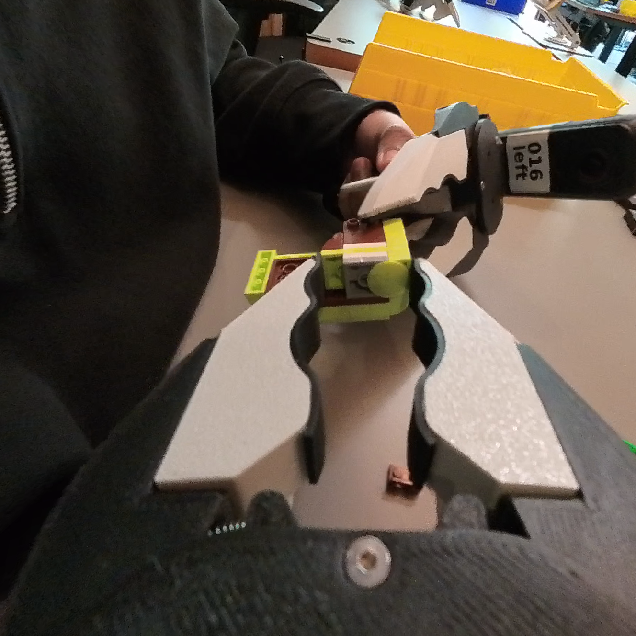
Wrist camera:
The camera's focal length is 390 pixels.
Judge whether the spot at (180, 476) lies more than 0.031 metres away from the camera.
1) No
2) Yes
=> 2)
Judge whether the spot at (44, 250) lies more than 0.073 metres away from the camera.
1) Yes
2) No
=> 1)
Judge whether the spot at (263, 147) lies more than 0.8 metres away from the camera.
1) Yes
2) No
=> 2)
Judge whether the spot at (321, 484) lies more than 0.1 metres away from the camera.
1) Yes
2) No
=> 1)
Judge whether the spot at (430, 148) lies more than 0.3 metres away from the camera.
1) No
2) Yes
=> 1)
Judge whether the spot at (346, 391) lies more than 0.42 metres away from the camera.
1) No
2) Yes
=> 1)
